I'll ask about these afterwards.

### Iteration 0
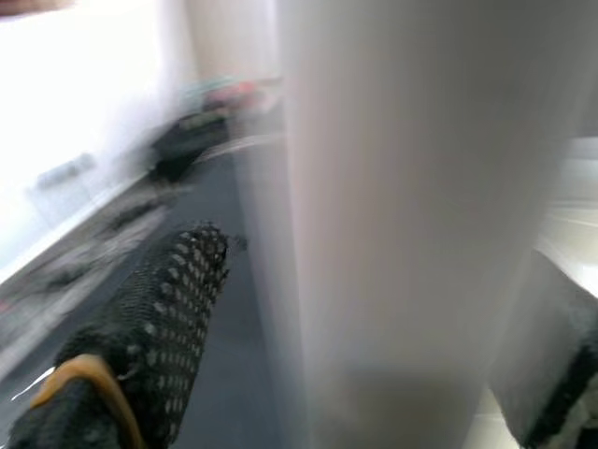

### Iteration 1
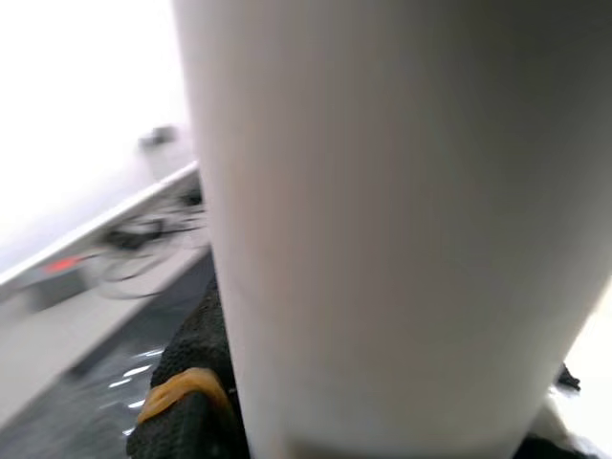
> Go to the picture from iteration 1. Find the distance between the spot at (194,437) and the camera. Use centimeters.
It's about 6.5 cm away.
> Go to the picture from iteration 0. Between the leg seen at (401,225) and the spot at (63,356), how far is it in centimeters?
About 5.9 cm, straight-line.
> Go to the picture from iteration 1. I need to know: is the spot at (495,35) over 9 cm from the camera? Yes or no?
no
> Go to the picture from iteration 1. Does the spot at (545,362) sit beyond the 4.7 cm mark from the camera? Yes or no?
yes
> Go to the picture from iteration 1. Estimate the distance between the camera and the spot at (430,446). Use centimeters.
Maybe 6.9 cm.
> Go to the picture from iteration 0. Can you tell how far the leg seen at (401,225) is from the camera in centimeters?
I'd estimate 6.0 cm.
